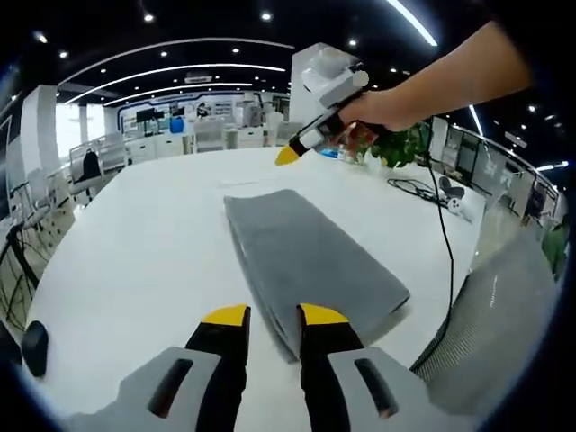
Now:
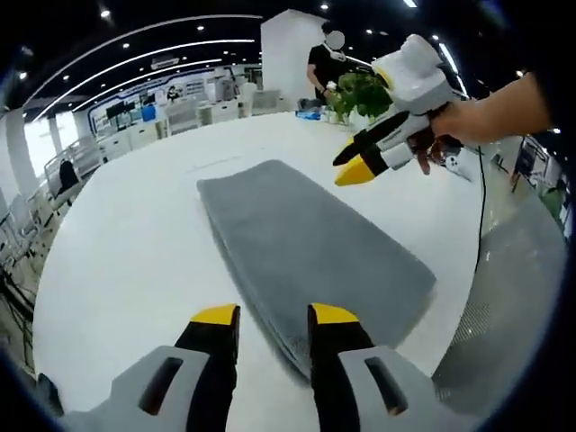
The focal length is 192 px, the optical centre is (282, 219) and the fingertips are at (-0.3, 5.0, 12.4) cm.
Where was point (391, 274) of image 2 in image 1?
[370, 287]
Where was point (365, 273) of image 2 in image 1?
[349, 283]
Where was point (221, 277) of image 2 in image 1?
[236, 278]
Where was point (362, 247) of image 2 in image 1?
[350, 264]
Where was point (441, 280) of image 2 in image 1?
[416, 297]
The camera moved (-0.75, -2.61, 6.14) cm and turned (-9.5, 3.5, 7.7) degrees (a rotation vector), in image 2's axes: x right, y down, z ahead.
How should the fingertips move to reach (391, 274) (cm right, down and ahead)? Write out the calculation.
Same point in image 1: (370, 287)
Lens distortion: noticeable, but triangulation still works here
Without the rotation = (370, 287) rotated by (9.5, -3.5, -7.7) degrees = (359, 241)
Shift in y = 241 - 274 = -33 px
Pixels from centre = 241 - 219 = 22 px
Depth = (focal length * move down - pixels from centre * move ahead) / shift = (192 * (-2.61) - 22 * 6.14) / (-33) = (-501.12 - 135.08) / (-33) = -636.2 / (-33) = 19.3 cm
Right of the camera: about 12.9 cm
Down from the camera: about 6.6 cm
Offset = (right, down, depth) - fingertips = (12.9, 6.6, 19.3) - (-0.3, 5.0, 12.4) = (13.2, 1.6, 6.9) cm
Between the fingers? no
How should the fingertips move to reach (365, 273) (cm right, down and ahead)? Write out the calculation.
Same point in image 1: (349, 283)
Lens distortion: small
Without the rotation = (349, 283) rotated by (9.5, -3.5, -7.7) degrees = (339, 240)
Shift in y = 240 - 273 = -33 px
Pixels from centre = 240 - 219 = 21 px
Depth = (focal length * move down - pixels from centre * move ahead) / shift = (192 * (-2.61) - 21 * 6.14) / (-33) = (-501.12 - 128.94) / (-33) = -630.06 / (-33) = 19.1 cm
Right of the camera: about 9.2 cm
Down from the camera: about 5.9 cm
Offset = (right, down, depth) - fingertips = (9.2, 5.9, 19.1) - (-0.3, 5.0, 12.4) = (9.5, 0.9, 6.7) cm
Between the fingers? no
